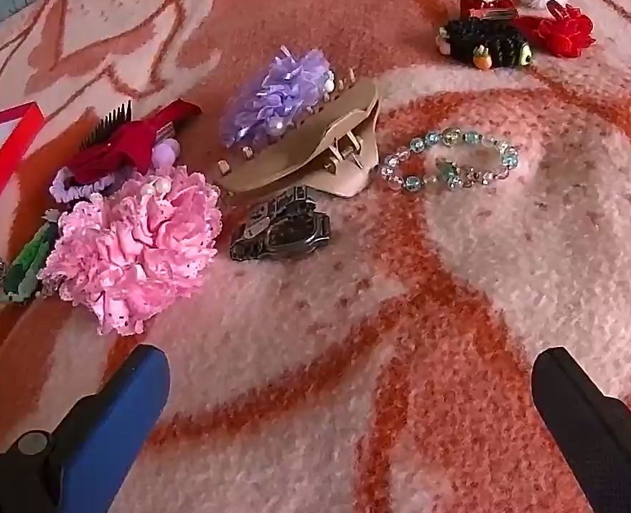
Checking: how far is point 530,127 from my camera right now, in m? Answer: I'd estimate 0.237 m.
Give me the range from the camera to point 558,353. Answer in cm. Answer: Maybe 9.3 cm.
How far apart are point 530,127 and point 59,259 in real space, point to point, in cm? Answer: About 26.6 cm apart.
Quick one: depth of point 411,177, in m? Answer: The camera is 0.233 m from point 411,177.
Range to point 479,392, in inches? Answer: Maybe 5.5 in.
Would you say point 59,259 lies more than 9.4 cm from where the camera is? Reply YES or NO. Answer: YES
